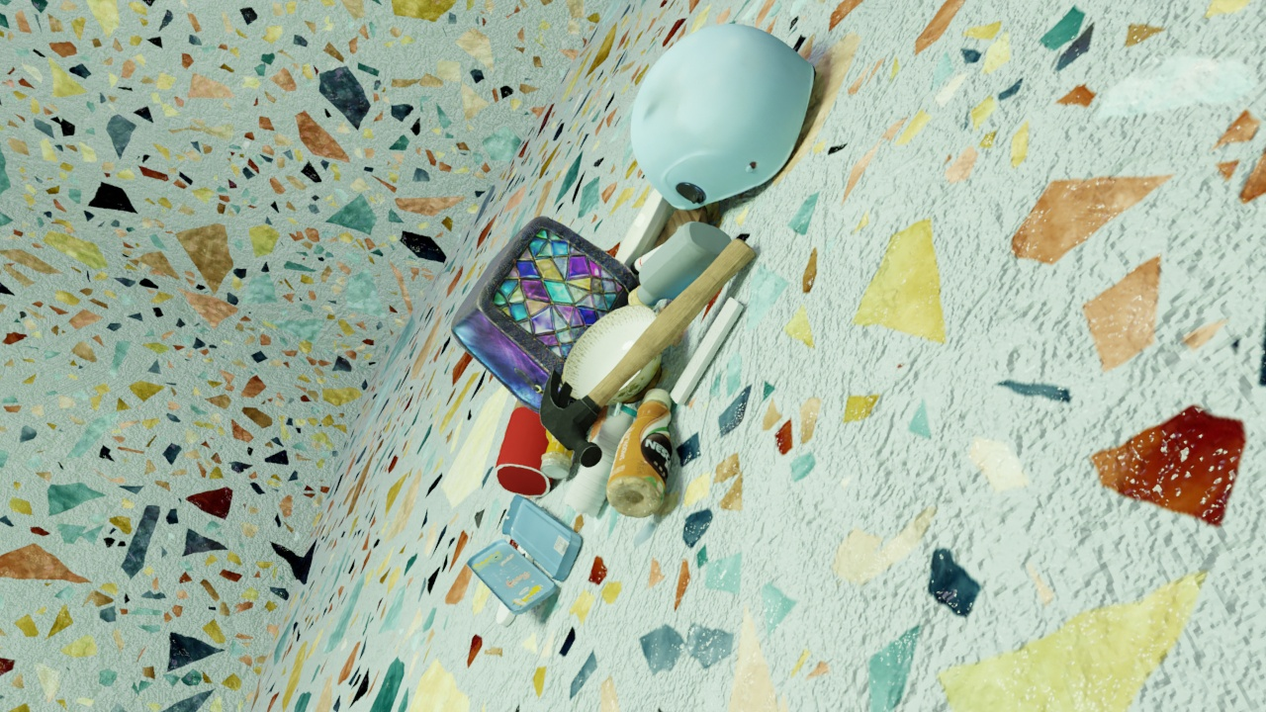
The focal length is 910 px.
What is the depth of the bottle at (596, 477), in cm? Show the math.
Edge pixels: (619, 404), (580, 514)
Physical size parallel to the image plane: about 13.9 cm
Apparent size = sqrt((619 - 580)^2 + (514 - 404)^2) = 117 px
Distance from the camera = focal length * physical size / apparent size = 910 * 13.9 / 117 = 108.1 cm
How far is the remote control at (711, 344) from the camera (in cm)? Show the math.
Edge pixels: (738, 300), (675, 402)
Physical size parallel to the image plane: about 13.2 cm
Apparent size = sqrt((738 - 675)^2 + (402 - 300)^2) = 120 px
Distance from the camera = focal length * physical size / apparent size = 910 * 13.2 / 120 = 100.1 cm
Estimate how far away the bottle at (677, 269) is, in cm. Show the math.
Edge pixels: (637, 299), (717, 227)
Physical size parallel to the image plane: about 13.4 cm
Apparent size = sqrt((717 - 637)^2 + (299 - 227)^2) = 108 px
Distance from the camera = focal length * physical size / apparent size = 910 * 13.4 / 108 = 112.9 cm
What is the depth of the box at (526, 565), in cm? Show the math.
Edge pixels: (559, 519), (500, 601)
Physical size parallel to the image plane: about 12.8 cm
Apparent size = sqrt((559 - 500)^2 + (601 - 519)^2) = 101 px
Distance from the camera = focal length * physical size / apparent size = 910 * 12.8 / 101 = 115.3 cm
